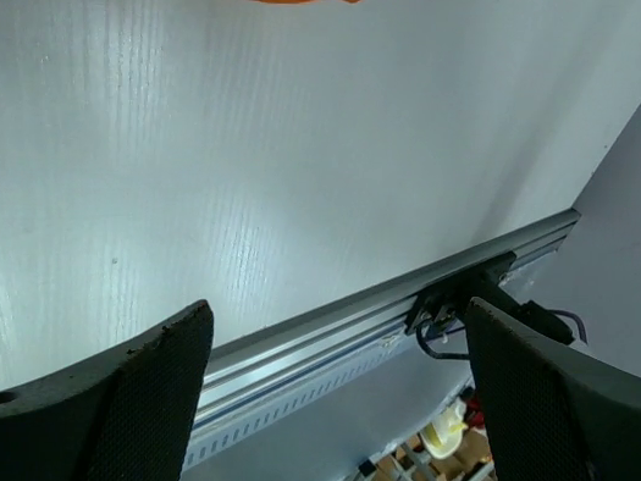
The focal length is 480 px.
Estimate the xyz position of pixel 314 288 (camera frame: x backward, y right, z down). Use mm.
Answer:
(-367, -4, 37)

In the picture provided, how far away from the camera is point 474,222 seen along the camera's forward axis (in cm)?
48.8

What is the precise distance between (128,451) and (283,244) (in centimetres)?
21.9

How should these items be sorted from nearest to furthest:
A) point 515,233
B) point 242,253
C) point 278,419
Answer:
point 242,253 → point 278,419 → point 515,233

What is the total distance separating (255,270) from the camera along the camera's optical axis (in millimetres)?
306

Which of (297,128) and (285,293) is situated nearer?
(297,128)

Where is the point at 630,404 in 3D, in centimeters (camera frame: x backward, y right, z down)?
(-6.5, 4.4, 2.3)

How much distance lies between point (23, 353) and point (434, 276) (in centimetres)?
38.4

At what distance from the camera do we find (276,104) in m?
0.232

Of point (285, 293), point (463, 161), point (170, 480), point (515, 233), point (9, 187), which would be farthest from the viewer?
point (515, 233)

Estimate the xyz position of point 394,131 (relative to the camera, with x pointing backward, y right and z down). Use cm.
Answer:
(-30.4, 4.8, -7.0)

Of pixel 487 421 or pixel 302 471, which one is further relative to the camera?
pixel 302 471

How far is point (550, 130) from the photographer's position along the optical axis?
46.1cm

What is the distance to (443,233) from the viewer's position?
458mm

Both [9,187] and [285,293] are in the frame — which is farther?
[285,293]

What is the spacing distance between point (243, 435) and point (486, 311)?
38.2 centimetres

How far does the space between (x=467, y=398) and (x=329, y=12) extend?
1.129 m

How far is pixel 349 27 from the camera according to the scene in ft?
0.757

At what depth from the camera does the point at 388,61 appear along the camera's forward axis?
0.261 metres

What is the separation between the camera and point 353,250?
367mm

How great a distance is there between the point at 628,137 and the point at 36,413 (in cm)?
80.6

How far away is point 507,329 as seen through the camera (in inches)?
4.38

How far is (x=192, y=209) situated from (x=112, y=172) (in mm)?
47
